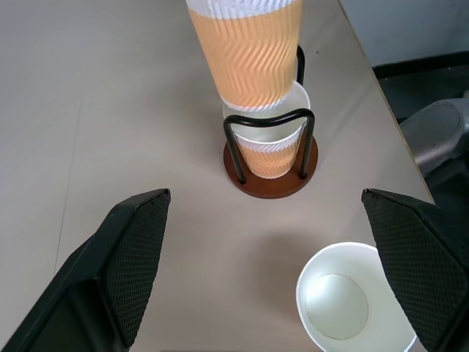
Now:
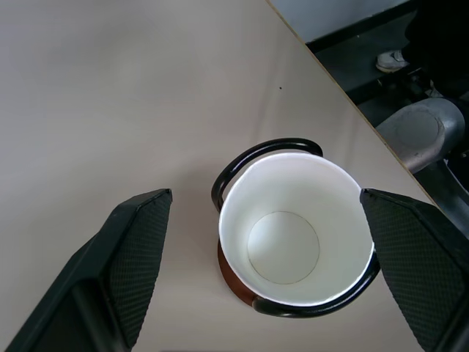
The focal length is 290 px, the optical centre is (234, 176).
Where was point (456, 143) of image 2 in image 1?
out of view
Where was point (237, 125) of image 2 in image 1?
hidden
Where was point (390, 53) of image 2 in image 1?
out of view
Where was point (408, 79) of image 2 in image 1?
out of view
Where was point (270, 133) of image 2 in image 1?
hidden
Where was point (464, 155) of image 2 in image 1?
out of view
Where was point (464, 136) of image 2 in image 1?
out of view
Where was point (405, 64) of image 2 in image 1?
out of view
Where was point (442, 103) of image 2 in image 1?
out of view
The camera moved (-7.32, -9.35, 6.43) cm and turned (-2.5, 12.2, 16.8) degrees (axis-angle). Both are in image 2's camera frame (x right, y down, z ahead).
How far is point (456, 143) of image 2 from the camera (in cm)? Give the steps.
Same point in image 1: out of view, so can't triangulate
Depth by eye ~ 39.2 cm
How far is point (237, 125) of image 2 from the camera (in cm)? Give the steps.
Same point in image 1: hidden, so can't triangulate
Depth by eye ~ 30.5 cm
